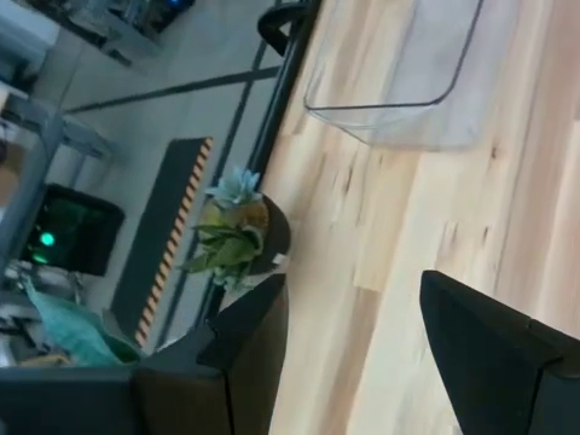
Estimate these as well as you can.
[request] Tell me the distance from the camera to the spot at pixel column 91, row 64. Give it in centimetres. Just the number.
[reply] 431
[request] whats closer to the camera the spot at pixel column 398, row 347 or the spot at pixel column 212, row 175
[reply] spot at pixel column 398, row 347
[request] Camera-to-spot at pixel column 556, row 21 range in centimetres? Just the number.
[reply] 35
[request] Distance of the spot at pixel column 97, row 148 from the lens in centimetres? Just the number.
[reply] 301
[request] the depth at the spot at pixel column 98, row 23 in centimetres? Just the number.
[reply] 311
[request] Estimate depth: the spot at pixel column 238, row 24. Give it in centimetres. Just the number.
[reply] 259
